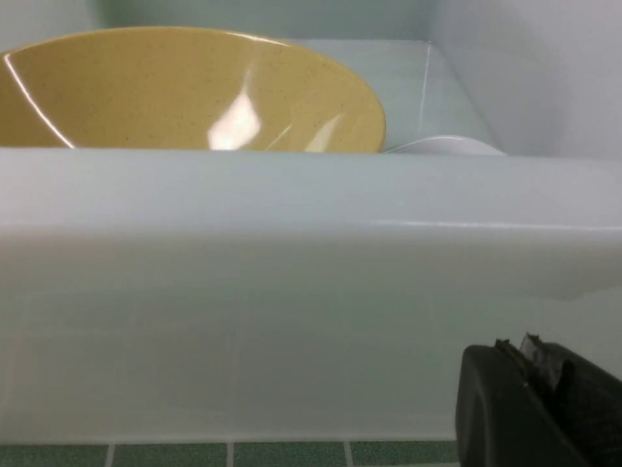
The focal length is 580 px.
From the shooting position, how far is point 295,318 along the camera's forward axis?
0.172m

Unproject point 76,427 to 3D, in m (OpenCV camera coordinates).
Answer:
(-0.092, 0.076, 0.228)

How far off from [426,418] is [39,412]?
148 mm

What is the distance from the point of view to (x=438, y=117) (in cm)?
48.8

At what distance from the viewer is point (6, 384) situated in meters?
0.197

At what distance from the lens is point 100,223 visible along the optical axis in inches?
5.04

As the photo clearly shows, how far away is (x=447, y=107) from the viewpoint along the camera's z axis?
1.652ft

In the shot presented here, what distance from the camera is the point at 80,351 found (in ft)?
0.596

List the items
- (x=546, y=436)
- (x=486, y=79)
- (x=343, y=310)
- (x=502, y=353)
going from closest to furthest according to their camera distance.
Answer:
(x=546, y=436) → (x=502, y=353) → (x=343, y=310) → (x=486, y=79)

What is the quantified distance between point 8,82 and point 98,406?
209 millimetres

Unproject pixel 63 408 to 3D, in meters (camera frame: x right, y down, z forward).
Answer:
(-0.091, 0.064, 0.213)

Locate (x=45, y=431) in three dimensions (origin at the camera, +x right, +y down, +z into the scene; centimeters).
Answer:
(-10.5, 7.8, 22.9)

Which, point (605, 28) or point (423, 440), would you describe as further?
point (605, 28)

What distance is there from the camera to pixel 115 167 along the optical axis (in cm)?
13.7

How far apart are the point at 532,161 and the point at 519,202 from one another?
0.68 inches

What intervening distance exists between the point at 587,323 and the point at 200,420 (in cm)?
14.2

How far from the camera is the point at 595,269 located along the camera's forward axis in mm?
132

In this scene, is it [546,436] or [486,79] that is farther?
[486,79]

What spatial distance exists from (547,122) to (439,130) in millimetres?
102

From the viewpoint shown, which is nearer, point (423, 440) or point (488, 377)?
point (488, 377)

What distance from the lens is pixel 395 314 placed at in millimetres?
172

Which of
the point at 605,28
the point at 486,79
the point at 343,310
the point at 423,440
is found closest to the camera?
the point at 343,310

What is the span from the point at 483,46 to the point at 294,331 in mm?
392
